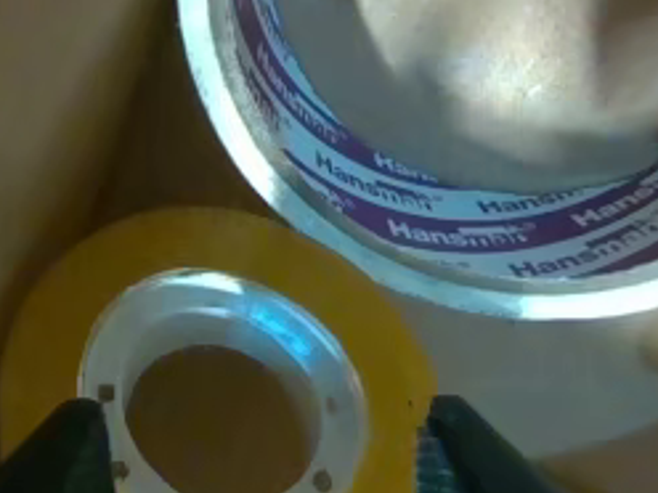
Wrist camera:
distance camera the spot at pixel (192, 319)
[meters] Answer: 0.12 m
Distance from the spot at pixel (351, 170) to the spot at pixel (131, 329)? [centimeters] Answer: 4 cm
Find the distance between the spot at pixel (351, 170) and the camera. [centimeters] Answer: 13 cm
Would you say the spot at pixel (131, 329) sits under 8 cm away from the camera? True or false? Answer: false
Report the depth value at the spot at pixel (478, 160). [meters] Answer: 0.14 m
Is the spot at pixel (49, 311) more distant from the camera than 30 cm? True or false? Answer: false
